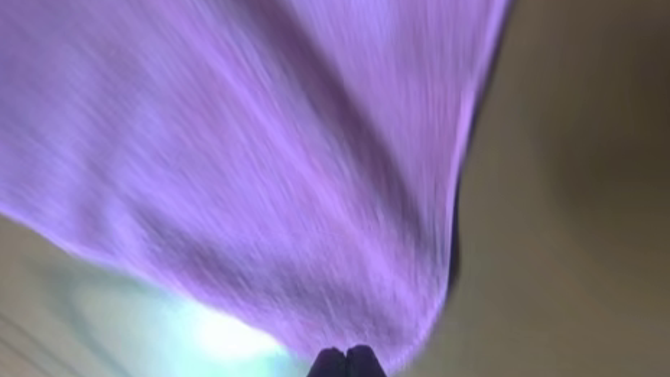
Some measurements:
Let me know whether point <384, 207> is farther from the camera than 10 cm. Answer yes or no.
Yes.
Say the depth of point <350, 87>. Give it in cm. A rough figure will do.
20 cm.
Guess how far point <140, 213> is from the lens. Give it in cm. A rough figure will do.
22 cm.
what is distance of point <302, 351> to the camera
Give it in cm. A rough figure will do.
22 cm.
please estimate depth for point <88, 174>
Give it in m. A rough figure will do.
0.23 m.
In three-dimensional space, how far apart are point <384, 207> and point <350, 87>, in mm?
53 mm.
